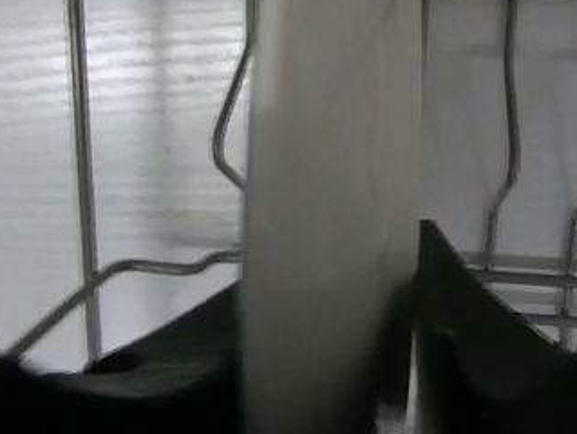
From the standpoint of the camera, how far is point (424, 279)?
10.6 cm

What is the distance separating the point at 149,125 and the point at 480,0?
12.2 cm

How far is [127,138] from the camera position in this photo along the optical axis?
25.9 cm

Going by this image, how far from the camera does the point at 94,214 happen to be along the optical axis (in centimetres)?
27.1

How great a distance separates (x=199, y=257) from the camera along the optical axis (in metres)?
0.269

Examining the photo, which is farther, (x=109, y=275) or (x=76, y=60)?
(x=109, y=275)

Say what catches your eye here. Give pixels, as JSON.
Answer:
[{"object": "upright plate", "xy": [326, 40]}]

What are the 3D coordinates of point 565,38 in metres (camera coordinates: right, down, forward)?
(0.090, -0.058, 0.218)

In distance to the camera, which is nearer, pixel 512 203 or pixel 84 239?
pixel 512 203

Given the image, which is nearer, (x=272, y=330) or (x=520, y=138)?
(x=272, y=330)

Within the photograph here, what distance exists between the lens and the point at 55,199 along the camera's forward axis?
0.891 ft

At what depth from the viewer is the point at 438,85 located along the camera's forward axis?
9.10 inches

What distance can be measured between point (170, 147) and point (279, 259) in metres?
0.180

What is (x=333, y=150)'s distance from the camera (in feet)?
0.319

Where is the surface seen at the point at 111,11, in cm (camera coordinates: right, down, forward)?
(-5.9, -7.0, 24.5)

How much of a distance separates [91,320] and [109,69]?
0.096 m

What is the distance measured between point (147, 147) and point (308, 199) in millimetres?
178

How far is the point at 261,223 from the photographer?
0.265ft
